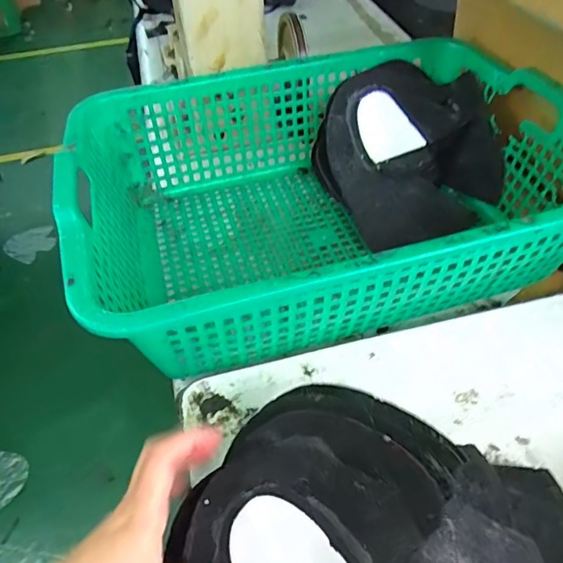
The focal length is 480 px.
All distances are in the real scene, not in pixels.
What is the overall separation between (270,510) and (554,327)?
0.989 feet

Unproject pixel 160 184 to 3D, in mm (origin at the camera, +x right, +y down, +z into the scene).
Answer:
(-156, -126, 623)

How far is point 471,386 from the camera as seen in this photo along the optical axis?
0.41 metres

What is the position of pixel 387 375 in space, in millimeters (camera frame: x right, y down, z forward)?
(93, 82, 420)

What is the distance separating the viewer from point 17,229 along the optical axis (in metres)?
1.85

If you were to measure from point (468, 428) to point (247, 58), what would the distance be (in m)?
0.49

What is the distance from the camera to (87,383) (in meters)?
1.50

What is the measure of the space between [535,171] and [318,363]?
32.1 centimetres

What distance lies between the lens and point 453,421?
0.39 meters

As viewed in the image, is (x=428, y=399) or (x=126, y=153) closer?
(x=428, y=399)

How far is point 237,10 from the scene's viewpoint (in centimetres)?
58.6

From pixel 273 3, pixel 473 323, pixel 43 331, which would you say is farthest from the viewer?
pixel 43 331

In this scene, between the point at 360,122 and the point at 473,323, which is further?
the point at 360,122

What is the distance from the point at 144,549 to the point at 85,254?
0.21 meters

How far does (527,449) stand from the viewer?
1.217 feet

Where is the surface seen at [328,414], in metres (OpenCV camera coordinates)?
(0.031, 0.087, 0.315)

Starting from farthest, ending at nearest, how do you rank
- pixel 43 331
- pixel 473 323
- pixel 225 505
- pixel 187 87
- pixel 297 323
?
pixel 43 331, pixel 187 87, pixel 473 323, pixel 297 323, pixel 225 505

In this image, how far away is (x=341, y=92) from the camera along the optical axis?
601 millimetres

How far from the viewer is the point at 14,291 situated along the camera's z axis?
5.255 feet

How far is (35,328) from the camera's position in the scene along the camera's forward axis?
60.41 inches

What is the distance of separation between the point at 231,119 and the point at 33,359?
3.975 feet

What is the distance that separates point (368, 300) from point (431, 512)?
0.594ft

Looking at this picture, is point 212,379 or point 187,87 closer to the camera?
point 212,379
